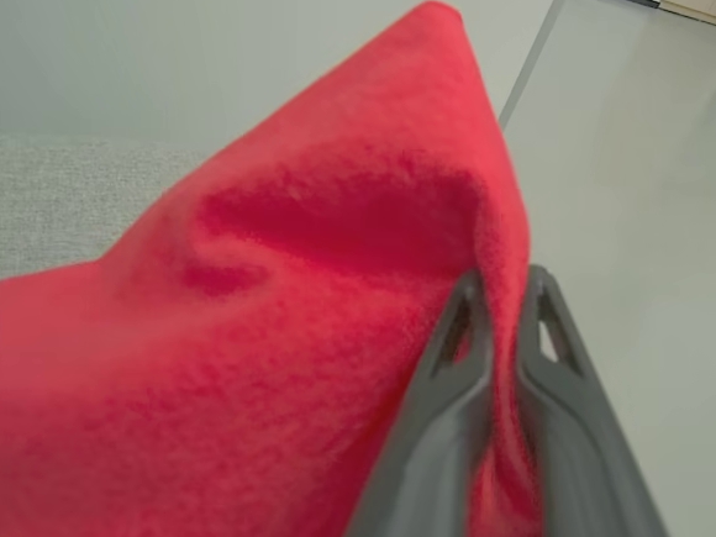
Query: Kindly provide the distance between the surface at [705, 41] and the surface at [85, 170]. Tell me briefly.
Result: 11.4 feet or so.
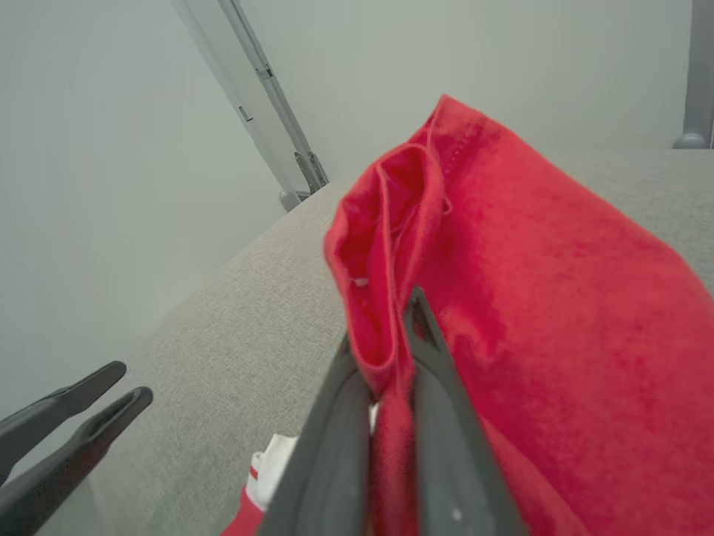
Query: Kindly provide the distance between the surface at [420, 87] and the surface at [242, 353]. Tell me briefly.
Result: 2.3 feet or so.
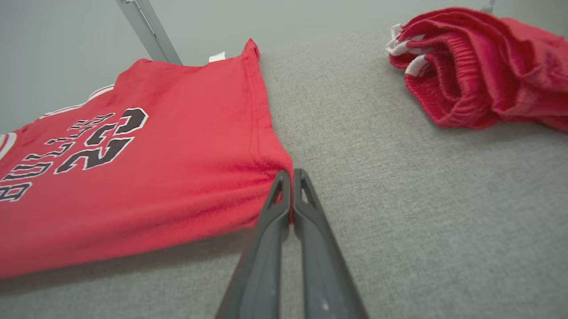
Query: Kindly provide the distance between the surface at [110, 130] and the surface at [264, 181]. Tell me briefly.
Result: 0.7 feet or so.
